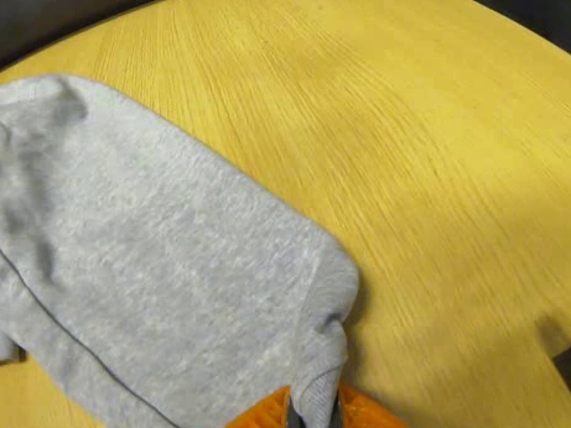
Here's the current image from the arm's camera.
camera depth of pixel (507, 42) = 29.4 centimeters
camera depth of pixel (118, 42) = 45.9 centimeters
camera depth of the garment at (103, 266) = 20.2 centimeters
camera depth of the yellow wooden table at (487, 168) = 20.9 centimeters
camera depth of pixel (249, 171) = 24.5 centimeters
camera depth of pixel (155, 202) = 22.7 centimeters
